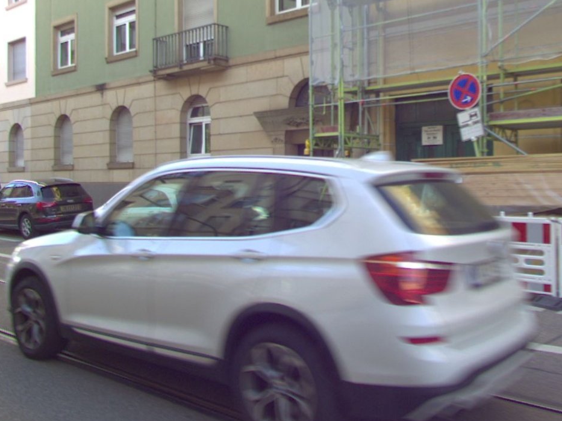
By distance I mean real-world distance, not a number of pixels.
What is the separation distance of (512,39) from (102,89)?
15220 millimetres

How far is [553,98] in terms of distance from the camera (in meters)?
11.2

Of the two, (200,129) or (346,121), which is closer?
(346,121)

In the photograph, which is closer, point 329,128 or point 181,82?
point 329,128

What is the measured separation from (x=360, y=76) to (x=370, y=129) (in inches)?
49.2

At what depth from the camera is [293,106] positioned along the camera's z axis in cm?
1557

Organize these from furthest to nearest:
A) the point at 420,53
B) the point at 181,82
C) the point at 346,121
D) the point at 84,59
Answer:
the point at 84,59 > the point at 181,82 > the point at 346,121 > the point at 420,53

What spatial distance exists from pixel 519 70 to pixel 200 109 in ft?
32.1

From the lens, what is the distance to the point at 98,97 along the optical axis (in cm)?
2131

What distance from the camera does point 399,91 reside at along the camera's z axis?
12588 millimetres

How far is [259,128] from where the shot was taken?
16.1 m

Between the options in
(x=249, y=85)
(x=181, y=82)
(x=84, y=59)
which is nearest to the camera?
(x=249, y=85)

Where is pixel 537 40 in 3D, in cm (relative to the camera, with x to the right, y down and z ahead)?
(490, -316, 1128)

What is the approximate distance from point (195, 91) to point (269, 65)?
3.04 metres

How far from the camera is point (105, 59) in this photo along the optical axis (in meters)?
20.9

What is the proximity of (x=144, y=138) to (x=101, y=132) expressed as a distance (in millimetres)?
2574

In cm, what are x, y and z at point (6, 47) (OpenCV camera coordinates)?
(-1201, -699, 2603)

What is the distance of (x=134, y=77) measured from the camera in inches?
785

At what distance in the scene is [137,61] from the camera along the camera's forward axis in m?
19.8

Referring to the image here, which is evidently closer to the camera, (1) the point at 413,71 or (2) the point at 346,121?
(1) the point at 413,71

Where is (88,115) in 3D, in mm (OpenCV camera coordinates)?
(-7034, -3373, 21792)

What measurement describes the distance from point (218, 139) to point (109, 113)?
18.6 ft

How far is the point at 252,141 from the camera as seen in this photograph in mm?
16335
